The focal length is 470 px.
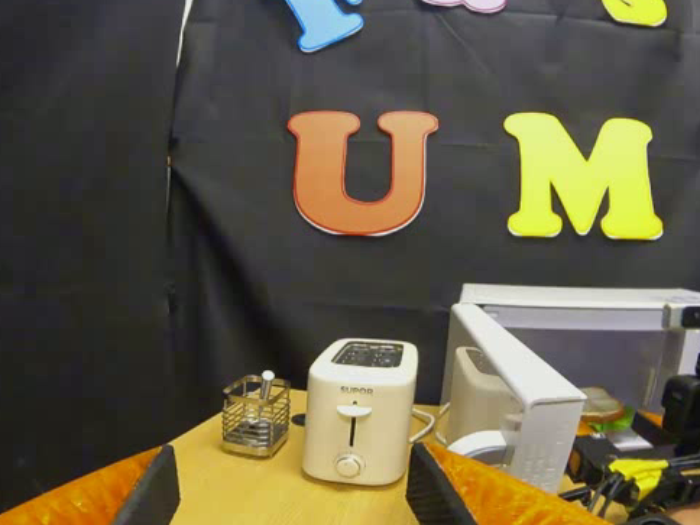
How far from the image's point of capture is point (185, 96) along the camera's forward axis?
3.206 feet

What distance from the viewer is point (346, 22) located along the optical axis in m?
0.96

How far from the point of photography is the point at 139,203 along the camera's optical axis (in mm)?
899

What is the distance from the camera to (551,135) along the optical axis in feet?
2.90

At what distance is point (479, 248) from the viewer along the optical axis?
2.953 ft

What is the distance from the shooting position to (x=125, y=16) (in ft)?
2.67

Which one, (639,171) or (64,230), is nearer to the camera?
(64,230)

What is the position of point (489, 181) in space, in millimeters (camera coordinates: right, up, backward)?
(288, 186, -904)

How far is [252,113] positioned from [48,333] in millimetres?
683

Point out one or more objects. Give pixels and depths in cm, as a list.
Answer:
- open door (508,397): 21.6 cm
- microwave (619,313): 46.2 cm

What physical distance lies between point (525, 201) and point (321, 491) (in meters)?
0.72

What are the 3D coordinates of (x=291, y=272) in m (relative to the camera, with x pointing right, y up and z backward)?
(-0.120, -0.024, -0.942)

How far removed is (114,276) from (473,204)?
2.452 ft

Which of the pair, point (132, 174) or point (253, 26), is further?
point (253, 26)

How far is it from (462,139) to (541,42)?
0.35 meters

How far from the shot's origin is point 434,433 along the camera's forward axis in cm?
62.4

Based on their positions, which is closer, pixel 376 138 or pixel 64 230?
pixel 64 230

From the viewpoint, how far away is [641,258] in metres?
0.83
